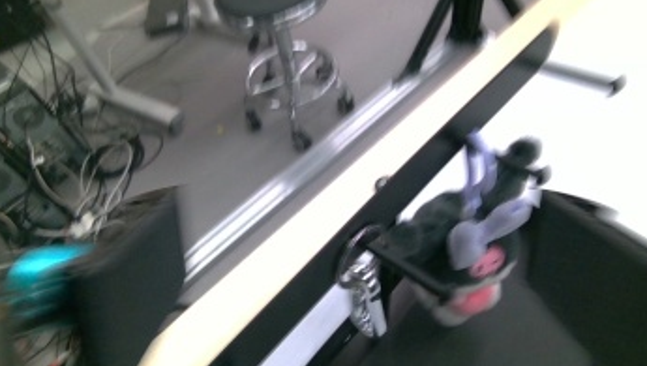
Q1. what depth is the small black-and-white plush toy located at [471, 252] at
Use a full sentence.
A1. In camera coordinates, the small black-and-white plush toy located at [471, 252] has a depth of 0.20 meters.

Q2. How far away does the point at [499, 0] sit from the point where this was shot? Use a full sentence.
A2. The z-distance from the camera to the point at [499, 0] is 1.34 meters.

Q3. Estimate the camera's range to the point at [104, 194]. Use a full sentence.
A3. Measured from the camera, the point at [104, 194] is 1.33 meters away.

